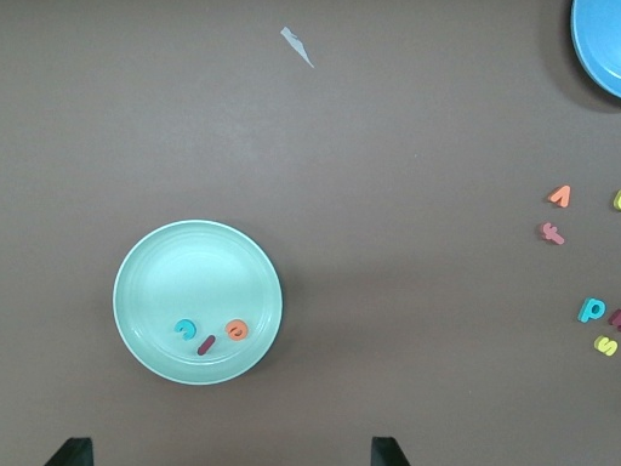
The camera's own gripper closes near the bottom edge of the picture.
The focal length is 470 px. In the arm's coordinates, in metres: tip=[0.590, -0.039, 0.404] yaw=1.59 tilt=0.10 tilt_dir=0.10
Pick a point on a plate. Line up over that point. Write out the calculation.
Plate: at (193, 277)
Where the gripper would land: (252, 260)
Offset right in the image ≈ -0.071 m
Offset up in the image ≈ -0.020 m
Image right, in the arm's axes = (cos(yaw), sin(yaw)) = (cos(1.59), sin(1.59)) = (-0.019, 1.000)
Image up, in the arm's axes = (-sin(yaw), cos(yaw)) = (-1.000, -0.019)
Move = offset right * image right + offset up * image up = -0.071 * (-0.019, 1.000) + (-0.020) * (-1.000, -0.019) = (0.021, -0.071) m
New position = tip + move = (0.590, -0.039) + (0.021, -0.071) = (0.611, -0.110) m
Length of the move = sqrt(0.021^2 + (-0.071)^2) = 0.074 m
Already lined up (within 0.02 m)? 0.074 >= 0.02, so no
